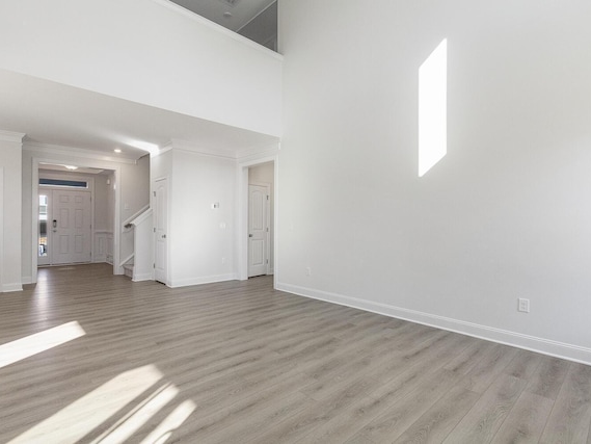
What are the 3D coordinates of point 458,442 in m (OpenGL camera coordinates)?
(0.92, -1.24, -1.86)

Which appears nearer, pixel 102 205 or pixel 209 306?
pixel 209 306

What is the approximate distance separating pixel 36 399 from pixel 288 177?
4.42m

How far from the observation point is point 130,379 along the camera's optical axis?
245 cm

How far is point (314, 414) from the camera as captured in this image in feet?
6.79

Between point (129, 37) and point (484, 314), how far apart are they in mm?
5151

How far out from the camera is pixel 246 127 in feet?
16.8

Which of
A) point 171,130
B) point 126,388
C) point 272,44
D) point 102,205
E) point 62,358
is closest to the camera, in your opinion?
point 126,388

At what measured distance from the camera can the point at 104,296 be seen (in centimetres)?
510

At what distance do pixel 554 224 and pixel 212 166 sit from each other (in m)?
5.37

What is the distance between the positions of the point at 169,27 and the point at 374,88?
2.85 metres

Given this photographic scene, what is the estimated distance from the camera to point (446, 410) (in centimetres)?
218

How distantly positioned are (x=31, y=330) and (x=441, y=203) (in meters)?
4.89

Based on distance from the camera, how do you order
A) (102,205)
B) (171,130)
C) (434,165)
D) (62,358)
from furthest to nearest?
(102,205)
(171,130)
(434,165)
(62,358)

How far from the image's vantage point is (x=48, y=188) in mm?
8983

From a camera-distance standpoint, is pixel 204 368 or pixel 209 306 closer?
pixel 204 368

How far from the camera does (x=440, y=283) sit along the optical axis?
389 cm

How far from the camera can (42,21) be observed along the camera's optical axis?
3.20m

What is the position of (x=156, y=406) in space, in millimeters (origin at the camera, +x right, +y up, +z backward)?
(-926, -1220, -2094)

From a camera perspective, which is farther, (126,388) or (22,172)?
(22,172)

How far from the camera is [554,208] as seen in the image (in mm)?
3169

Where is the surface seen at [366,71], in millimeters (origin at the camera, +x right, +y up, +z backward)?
(992, 2137, -4624)

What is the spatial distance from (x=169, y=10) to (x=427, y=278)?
473cm
